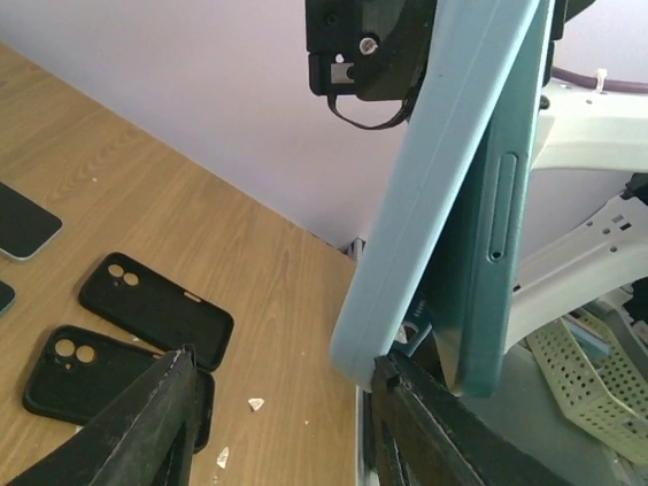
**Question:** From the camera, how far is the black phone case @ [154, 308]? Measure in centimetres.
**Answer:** About 45 centimetres.

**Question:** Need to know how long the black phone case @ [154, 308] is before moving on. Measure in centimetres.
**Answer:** Roughly 15 centimetres at its longest.

